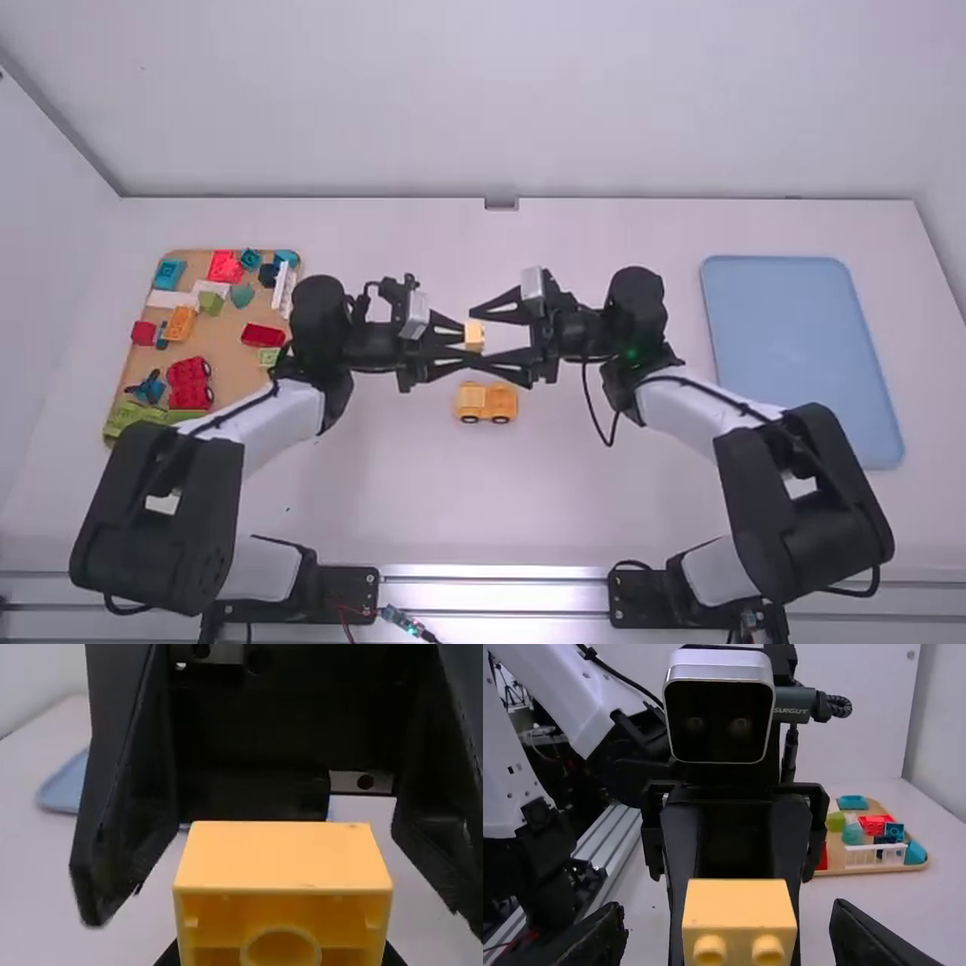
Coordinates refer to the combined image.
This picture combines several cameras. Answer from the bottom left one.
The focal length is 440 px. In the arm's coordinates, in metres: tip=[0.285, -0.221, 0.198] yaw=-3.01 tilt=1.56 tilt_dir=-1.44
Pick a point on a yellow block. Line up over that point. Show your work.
Yellow block: at (281, 861)
Going straight down, the gripper lands at: (270, 956)
Error right in the image ≈ -0.002 m
Error up in the image ≈ -0.013 m (measured in the arm's xy plane; from this camera angle, the point appears above the landing spot)
Image right, in the arm's axes = (cos(yaw), sin(yaw)) = (cos(-3.01), sin(-3.01)) = (-0.991, -0.131)
Image up, in the arm's axes = (-sin(yaw), cos(yaw)) = (0.131, -0.991)
Move = error right × image right + error up × image up = -0.002 × (-0.991, -0.131) + (-0.013) × (0.131, -0.991) = (0.000, 0.013) m
Target = tip + move = (0.285, -0.221) + (0.000, 0.013) = (0.285, -0.208) m
Distance to move = √(0.000² + 0.013²) = 0.013 m
Lined up to begin with (within 0.02 m)? 0.013 < 0.02, so yes
